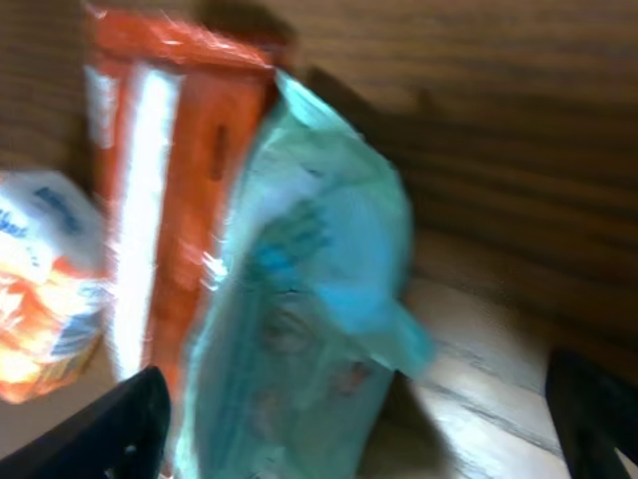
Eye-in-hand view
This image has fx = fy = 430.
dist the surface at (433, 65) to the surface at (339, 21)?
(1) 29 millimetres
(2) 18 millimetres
1
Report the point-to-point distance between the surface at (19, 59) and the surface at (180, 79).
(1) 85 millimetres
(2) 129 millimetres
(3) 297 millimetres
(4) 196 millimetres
2
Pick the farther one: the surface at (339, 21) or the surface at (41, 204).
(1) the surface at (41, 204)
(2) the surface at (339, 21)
1
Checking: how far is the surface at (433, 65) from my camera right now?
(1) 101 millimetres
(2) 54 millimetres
1
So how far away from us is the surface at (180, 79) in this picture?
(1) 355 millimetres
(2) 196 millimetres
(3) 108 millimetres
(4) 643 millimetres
3
